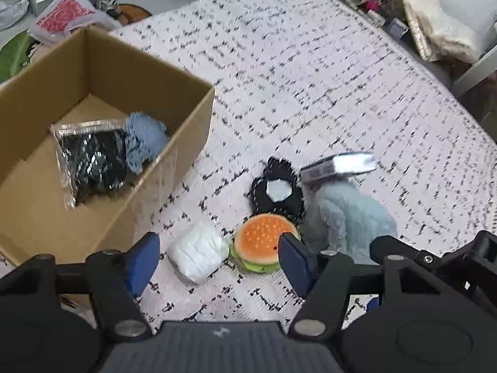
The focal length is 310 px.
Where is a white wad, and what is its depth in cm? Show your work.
Location: (198, 252)
Edges: (177, 273), (218, 229)
Apparent size = √((218 − 177)² + (273 − 229)²) = 60 px
Actual size ≈ 4.9 cm
Distance from the camera = focal length × actual size / apparent size = 310 × 4.9 / 60 = 25.3 cm
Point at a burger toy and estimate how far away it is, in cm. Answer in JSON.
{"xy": [265, 241], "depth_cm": 24.7}
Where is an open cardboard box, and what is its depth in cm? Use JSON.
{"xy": [149, 187], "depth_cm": 20.5}
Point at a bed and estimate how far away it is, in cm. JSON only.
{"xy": [326, 64], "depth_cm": 45.8}
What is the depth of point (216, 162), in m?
0.32
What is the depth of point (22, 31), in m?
0.95
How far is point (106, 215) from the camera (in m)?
0.26
